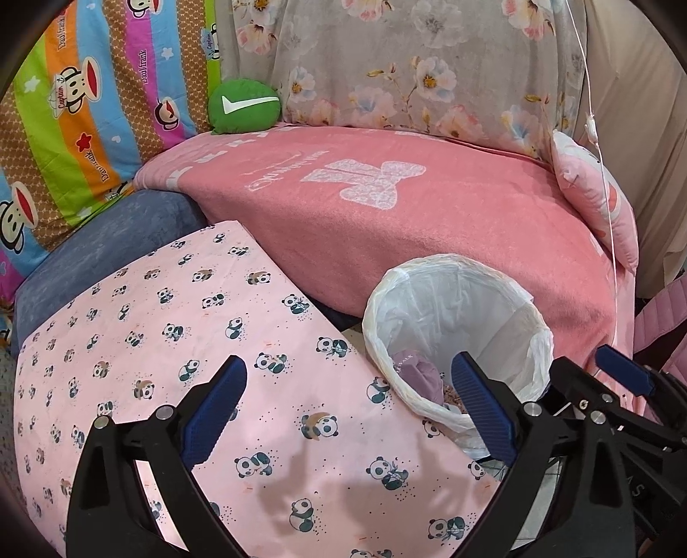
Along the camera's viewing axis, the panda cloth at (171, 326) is 29 centimetres out.
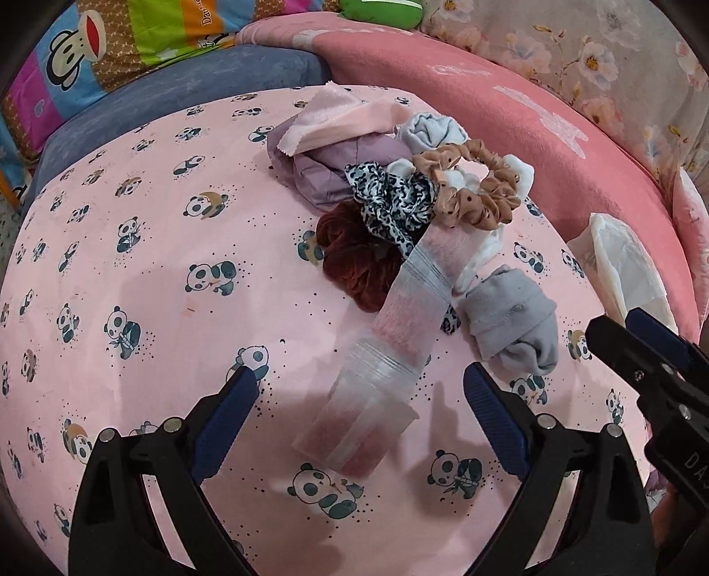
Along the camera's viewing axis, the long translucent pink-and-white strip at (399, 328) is 13 centimetres out.
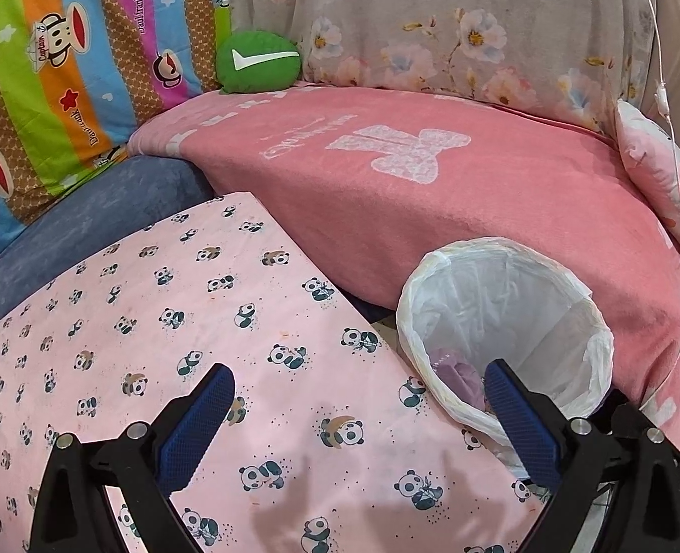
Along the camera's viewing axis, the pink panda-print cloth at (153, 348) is 28 centimetres out.
